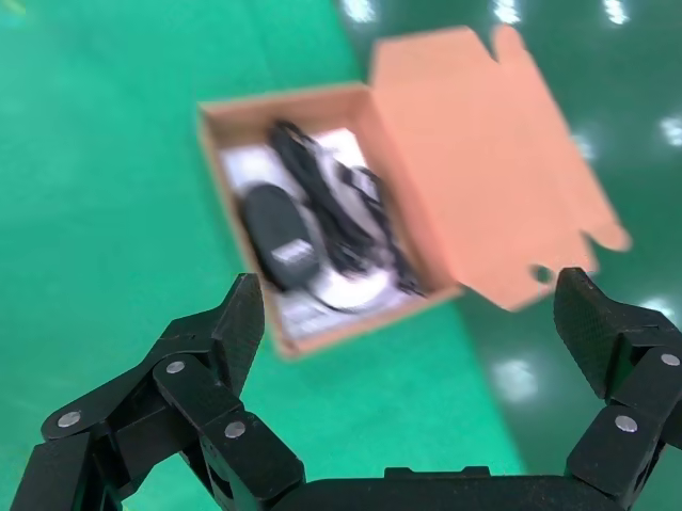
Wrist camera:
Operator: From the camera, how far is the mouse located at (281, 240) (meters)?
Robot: About 0.440m.
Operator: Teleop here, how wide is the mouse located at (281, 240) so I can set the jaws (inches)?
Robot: My estimate is 2.2in.
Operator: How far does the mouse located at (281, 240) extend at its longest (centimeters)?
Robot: It comes to about 10.7cm.
